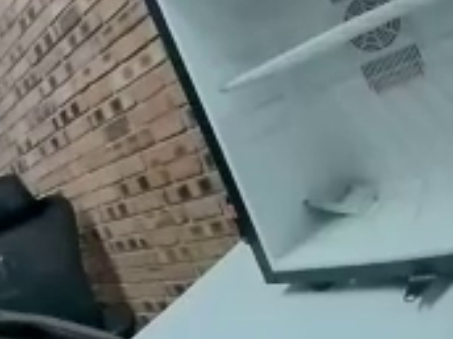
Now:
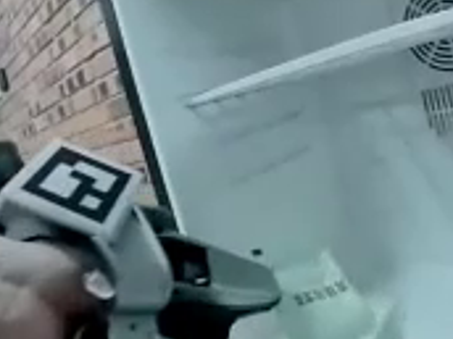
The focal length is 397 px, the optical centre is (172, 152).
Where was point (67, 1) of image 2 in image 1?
[56, 43]
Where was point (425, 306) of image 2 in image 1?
[393, 205]
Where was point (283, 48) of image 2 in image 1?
[268, 53]
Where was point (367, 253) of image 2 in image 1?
[346, 185]
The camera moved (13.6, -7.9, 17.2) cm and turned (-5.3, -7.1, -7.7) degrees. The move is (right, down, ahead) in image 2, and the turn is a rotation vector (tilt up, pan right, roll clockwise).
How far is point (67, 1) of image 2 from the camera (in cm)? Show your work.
In image 1: (56, 43)
Lens distortion: too large to triangulate
Depth ~ 114.3 cm
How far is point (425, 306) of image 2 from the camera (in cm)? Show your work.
In image 1: (393, 205)
Lens distortion: too large to triangulate
Depth ~ 35.9 cm
